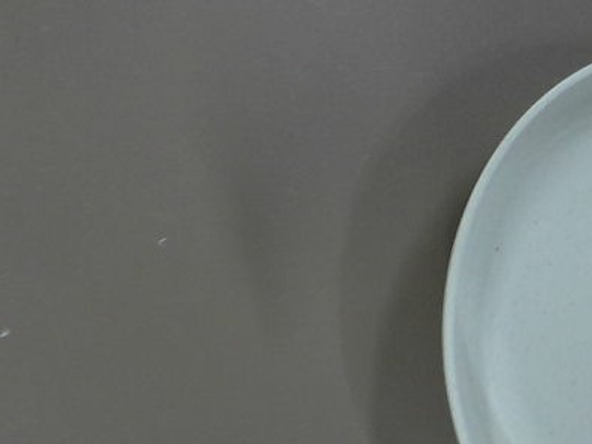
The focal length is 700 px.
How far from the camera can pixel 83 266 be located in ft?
0.74

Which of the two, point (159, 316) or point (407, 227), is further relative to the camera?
point (407, 227)

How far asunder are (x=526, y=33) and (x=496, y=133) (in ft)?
0.14

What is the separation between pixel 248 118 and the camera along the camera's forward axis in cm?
24.1

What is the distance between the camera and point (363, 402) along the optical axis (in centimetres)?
24.3

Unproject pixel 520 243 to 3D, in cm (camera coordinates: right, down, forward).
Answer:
(8.1, 0.8, 25.7)

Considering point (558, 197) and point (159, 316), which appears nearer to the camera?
point (159, 316)

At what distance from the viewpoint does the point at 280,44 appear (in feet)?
0.80

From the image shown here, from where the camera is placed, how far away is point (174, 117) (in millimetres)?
235

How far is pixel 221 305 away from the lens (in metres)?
0.23

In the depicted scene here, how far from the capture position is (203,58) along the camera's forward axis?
0.24 m

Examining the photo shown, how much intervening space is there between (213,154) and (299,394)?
8.6cm

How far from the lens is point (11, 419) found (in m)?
0.22

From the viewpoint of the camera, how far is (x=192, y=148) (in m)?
0.24

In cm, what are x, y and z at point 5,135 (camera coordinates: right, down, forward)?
(-9.3, -2.8, 22.2)

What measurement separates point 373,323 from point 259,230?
5.2cm

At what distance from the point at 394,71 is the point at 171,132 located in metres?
0.08

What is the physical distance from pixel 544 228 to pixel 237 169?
115 millimetres

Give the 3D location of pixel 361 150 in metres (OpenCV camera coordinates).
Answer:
(0.023, -0.026, 0.249)

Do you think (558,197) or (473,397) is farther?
(558,197)

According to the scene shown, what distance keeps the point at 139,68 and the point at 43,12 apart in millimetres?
36
